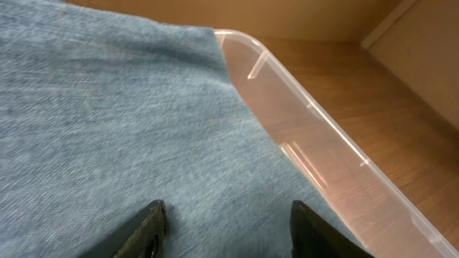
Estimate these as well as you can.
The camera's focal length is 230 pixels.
1. how far left or right do the fingers have to go to be in line with the blue cloth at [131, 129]
Options: right: 0.04 m | left: 0.04 m
left: 0.04 m
2. What is the remaining forward travel for the fingers to reach the container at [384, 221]?
Options: 0.07 m | 0.03 m | 0.02 m | 0.14 m
0.14 m
3. Which way, up or down in the wrist camera picture, should the jaws move so they point straight at the container?
Options: up | down
down
4. How far left or right should I steer the arm to line up with the container?
Options: left: 0.20 m | right: 0.20 m
right: 0.20 m
